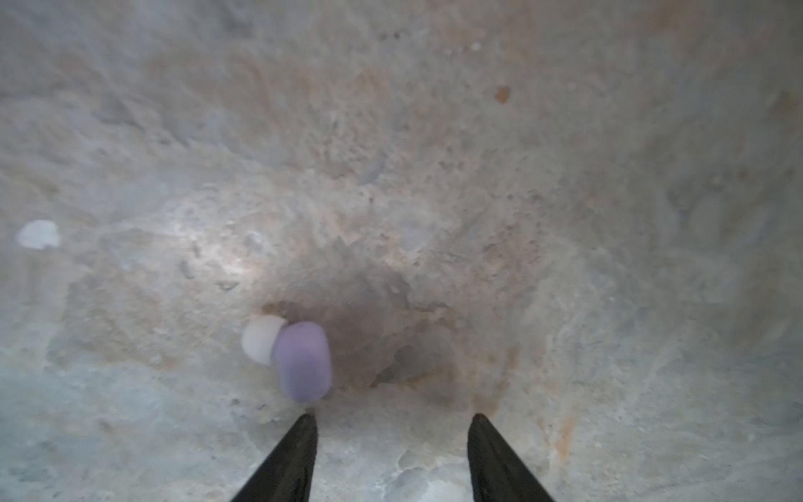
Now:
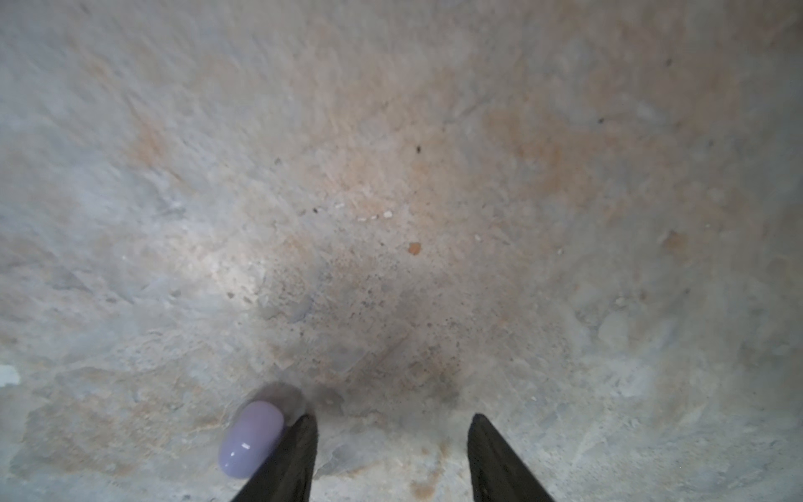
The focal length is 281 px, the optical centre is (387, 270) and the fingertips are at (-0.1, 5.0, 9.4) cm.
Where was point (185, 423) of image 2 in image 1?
[238, 308]
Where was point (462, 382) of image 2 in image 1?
[539, 274]
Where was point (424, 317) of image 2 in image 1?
[505, 186]
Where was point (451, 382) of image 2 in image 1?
[527, 273]
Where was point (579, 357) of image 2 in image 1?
[666, 249]
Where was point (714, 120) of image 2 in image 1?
out of view
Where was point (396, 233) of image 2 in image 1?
[484, 72]
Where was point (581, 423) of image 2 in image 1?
[659, 333]
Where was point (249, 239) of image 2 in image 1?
[320, 70]
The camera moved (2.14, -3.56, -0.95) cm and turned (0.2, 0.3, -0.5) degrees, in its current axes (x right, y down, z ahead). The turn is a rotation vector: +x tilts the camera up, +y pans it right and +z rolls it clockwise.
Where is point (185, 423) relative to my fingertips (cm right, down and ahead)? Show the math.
In image 1: (238, 308)
Lens distortion: small
Corrected for the turn = (238, 308) rotated by (-0.2, -0.3, 0.5) degrees = (236, 308)
Parallax in y = 308 − 423 = -115 px
Pixels from centre = 308 − 270 = 38 px
Depth = (focal length × move down − pixels from centre × move ahead) / parallax = (281 × (-3.56) − 38 × (-0.95)) / (-115) = (-1000.36 − (-36.1)) / (-115) = -964.26 / (-115) = 8.4 cm
Right of the camera ≈ -6.0 cm
Down from the camera ≈ 4.2 cm
From the fingertips = (right, down, depth) − fingertips = (-6.0, 4.2, 8.4) − (-0.1, 5.0, 9.4) = (-5.9, -0.8, -1.0) cm
Between the fingers? no
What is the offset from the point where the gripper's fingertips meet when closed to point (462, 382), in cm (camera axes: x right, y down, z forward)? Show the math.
In image 1: (539, 274)
Lens distortion: small
Corrected for the turn = (539, 274) rotated by (-0.2, -0.3, 0.5) degrees = (537, 276)
Parallax in y = 276 − 382 = -106 px
Pixels from centre = 276 − 270 = 6 px
Depth = (focal length × move down − pixels from centre × move ahead) / parallax = (281 × (-3.56) − 6 × (-0.95)) / (-106) = (-1000.36 − (-5.7)) / (-106) = -994.66 / (-106) = 9.4 cm
Right of the camera ≈ 2.5 cm
Down from the camera ≈ 3.5 cm
From the fingertips = (right, down, depth) − fingertips = (2.5, 3.5, 9.4) − (-0.1, 5.0, 9.4) = (2.6, -1.5, 0.0) cm
Between the fingers? maybe
